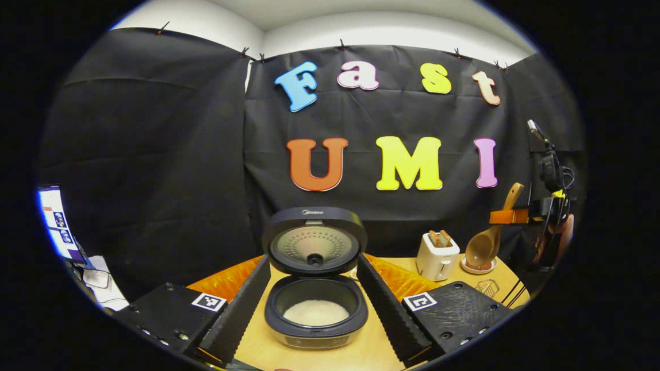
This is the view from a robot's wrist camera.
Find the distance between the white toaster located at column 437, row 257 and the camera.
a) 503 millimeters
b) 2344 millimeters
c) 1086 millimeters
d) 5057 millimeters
a
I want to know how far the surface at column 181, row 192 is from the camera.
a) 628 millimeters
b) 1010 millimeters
a
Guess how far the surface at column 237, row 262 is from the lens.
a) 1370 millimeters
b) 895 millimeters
b
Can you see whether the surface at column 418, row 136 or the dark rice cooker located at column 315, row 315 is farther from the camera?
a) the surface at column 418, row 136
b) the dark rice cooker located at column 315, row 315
a
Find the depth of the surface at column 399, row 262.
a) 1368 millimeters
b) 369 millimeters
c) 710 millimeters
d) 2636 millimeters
c
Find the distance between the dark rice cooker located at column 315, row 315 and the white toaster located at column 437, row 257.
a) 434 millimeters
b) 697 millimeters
a
